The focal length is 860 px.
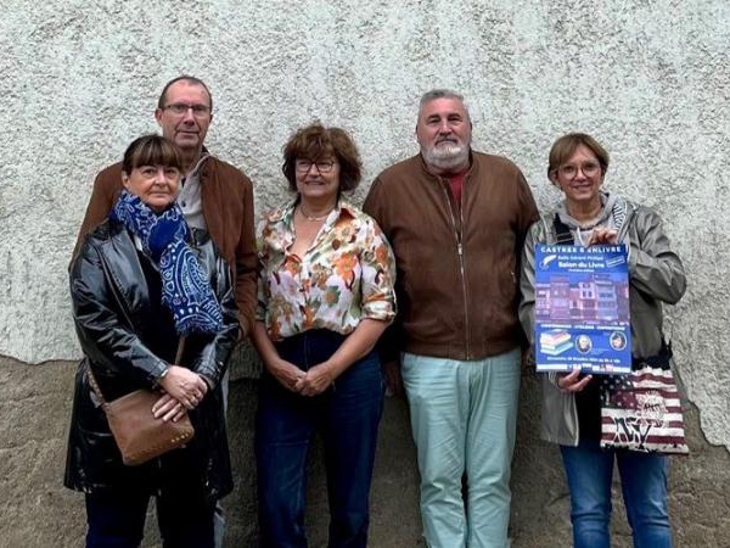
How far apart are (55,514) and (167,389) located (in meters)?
1.32

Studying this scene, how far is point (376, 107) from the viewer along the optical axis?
3916 mm

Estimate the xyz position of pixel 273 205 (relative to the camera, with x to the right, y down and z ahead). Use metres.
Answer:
(-0.42, -0.31, 3.90)

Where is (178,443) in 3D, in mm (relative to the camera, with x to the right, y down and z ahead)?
(-601, 546, 2761)

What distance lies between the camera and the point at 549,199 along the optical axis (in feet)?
12.9

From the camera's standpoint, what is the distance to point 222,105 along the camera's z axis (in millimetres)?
3855

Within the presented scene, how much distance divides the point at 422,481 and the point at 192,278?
140 cm

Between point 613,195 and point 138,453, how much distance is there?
2.08 m

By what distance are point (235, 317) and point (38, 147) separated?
4.46 ft

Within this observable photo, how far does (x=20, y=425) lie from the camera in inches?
144

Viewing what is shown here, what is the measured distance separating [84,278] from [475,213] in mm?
1588

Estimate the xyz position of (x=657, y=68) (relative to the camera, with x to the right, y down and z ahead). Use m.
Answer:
(1.34, -0.94, 3.91)

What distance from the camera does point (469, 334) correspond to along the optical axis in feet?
11.5

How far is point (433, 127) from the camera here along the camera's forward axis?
11.8 feet

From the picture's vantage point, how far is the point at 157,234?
2.85 metres

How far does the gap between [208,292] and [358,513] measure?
117 centimetres

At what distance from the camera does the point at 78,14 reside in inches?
147

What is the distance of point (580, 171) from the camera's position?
131 inches
